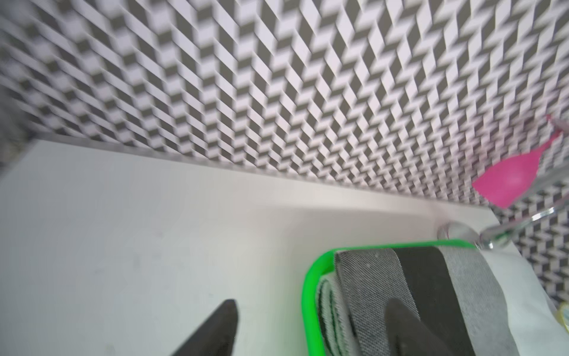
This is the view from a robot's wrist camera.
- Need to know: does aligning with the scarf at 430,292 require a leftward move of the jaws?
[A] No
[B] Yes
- [A] No
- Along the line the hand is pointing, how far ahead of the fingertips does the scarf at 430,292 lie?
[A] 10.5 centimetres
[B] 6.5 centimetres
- [A] 10.5 centimetres
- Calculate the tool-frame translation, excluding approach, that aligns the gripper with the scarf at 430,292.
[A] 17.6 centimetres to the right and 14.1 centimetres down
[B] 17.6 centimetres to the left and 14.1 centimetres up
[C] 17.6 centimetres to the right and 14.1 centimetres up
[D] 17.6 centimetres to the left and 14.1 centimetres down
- [A] 17.6 centimetres to the right and 14.1 centimetres down
